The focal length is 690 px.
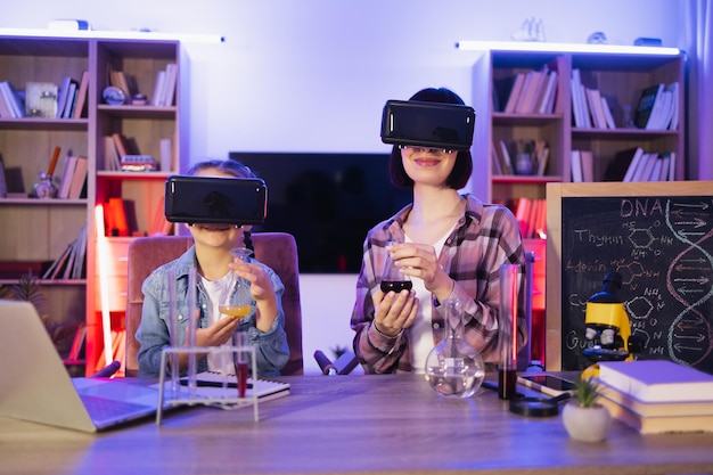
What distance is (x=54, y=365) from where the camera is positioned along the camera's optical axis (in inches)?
40.9

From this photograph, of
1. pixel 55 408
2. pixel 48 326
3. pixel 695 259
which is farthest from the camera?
pixel 48 326

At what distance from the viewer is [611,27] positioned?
4559 mm

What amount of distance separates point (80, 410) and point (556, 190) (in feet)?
4.45

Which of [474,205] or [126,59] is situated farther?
[126,59]

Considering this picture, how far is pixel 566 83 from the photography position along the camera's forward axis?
13.6 feet

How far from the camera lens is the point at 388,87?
4461 millimetres

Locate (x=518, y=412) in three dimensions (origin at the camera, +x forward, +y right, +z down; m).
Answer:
(1.17, 0.27, 0.29)

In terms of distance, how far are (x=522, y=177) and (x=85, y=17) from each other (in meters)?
2.85

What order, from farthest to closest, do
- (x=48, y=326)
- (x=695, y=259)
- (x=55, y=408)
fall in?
(x=48, y=326)
(x=695, y=259)
(x=55, y=408)

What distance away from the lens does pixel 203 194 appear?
1342 mm

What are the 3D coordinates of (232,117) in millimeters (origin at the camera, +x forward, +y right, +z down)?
(4398, -784, -758)

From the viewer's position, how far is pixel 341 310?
4430mm

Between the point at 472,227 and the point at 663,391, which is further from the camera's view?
the point at 472,227

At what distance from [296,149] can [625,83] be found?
7.30 ft

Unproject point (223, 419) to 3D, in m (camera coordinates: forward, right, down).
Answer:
(1.15, -0.22, 0.30)

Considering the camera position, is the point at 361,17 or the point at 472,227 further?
the point at 361,17

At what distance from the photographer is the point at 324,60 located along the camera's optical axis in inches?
174

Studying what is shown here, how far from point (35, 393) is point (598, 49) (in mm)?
3901

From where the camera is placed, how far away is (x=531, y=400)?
122 centimetres

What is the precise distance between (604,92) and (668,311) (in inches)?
122

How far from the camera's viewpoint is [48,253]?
4312 mm

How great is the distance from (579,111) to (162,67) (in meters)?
2.60
